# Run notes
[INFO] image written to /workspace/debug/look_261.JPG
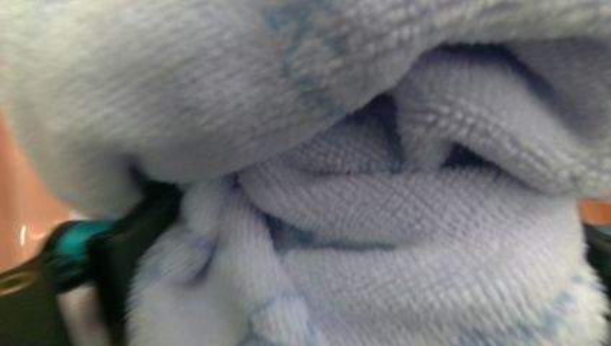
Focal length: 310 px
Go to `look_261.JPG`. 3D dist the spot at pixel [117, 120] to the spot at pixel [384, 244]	6 centimeters
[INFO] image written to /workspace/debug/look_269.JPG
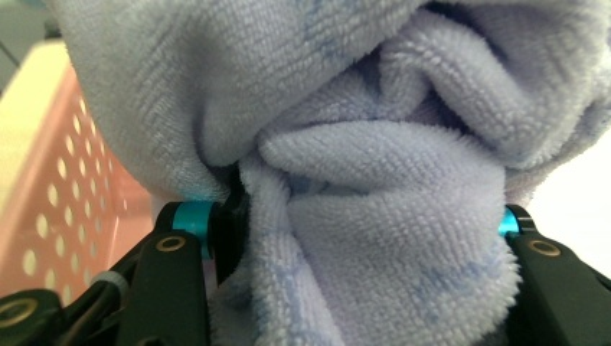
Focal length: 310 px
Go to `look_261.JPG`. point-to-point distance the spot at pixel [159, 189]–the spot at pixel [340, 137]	5 centimeters
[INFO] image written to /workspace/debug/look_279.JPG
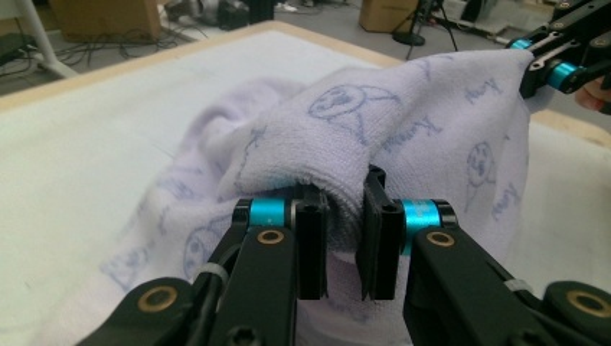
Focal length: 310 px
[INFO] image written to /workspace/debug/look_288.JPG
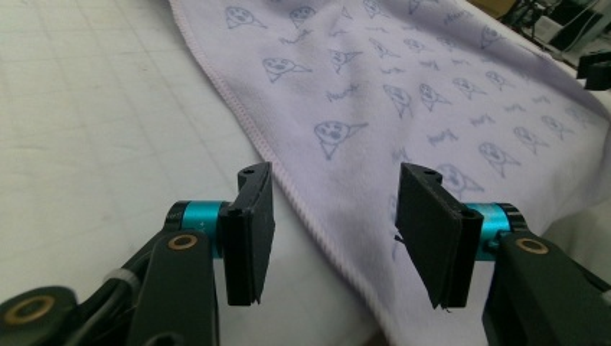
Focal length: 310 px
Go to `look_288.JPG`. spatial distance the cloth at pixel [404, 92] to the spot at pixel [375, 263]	14 centimeters
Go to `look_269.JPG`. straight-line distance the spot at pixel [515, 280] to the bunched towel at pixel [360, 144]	4 centimeters
